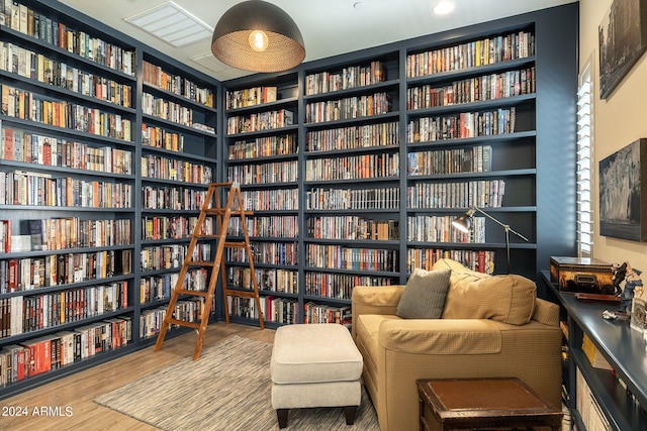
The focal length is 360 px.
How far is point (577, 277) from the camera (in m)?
1.88
